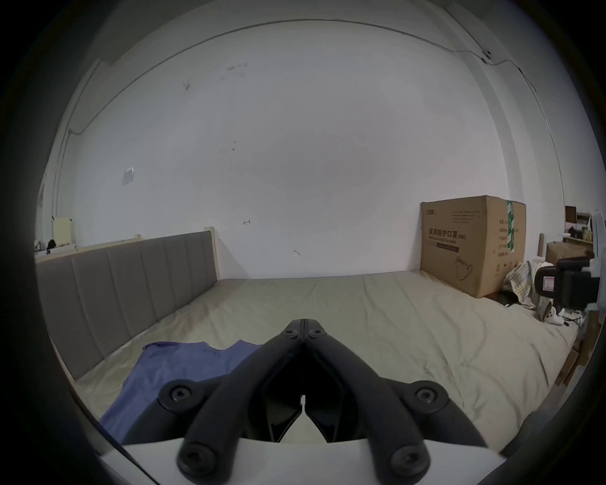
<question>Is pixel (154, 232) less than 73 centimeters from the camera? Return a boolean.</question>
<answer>False</answer>
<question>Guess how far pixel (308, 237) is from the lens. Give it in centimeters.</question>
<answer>117.8 centimeters</answer>
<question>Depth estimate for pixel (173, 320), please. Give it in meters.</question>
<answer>0.584 meters</answer>
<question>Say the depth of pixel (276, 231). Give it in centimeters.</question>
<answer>118.0 centimeters</answer>
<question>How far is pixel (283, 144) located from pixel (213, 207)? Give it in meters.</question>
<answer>0.666 meters</answer>
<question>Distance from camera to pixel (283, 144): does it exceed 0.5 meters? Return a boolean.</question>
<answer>True</answer>
